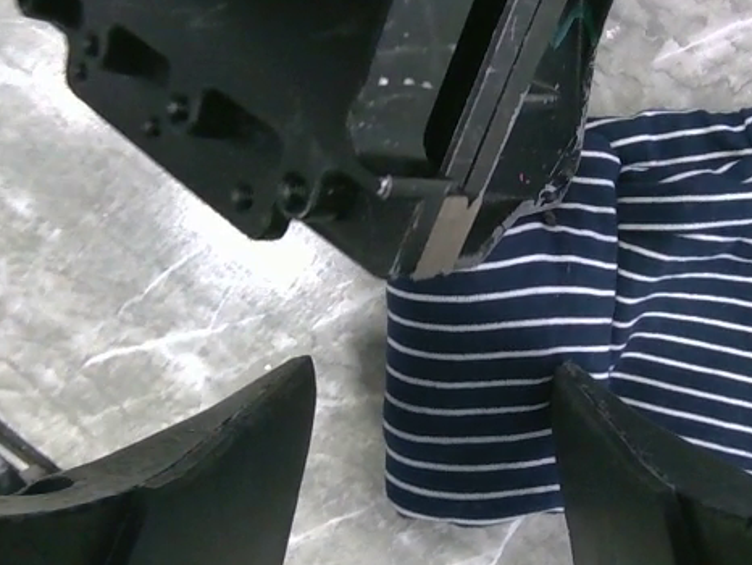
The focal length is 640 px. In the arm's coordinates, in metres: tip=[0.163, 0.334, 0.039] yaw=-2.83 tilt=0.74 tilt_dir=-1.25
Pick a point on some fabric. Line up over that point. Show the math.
Fabric: at (720, 267)
Where the gripper would land: (429, 375)
Error right in the image ≈ 0.072 m
Error up in the image ≈ 0.025 m
Image right, in the arm's axes = (cos(yaw), sin(yaw)) = (cos(-2.83), sin(-2.83)) = (-0.952, -0.307)
Image up, in the arm's axes = (-sin(yaw), cos(yaw)) = (0.307, -0.952)
Move = error right × image right + error up × image up = 0.072 × (-0.952, -0.307) + 0.025 × (0.307, -0.952) = (-0.061, -0.046) m
Target = tip + move = (0.163, 0.334) + (-0.061, -0.046) = (0.102, 0.288) m
Length of the move = √((-0.061)² + (-0.046)²) = 0.076 m
Lined up to begin with (within 0.02 m)? 0.076 ≥ 0.02, so no
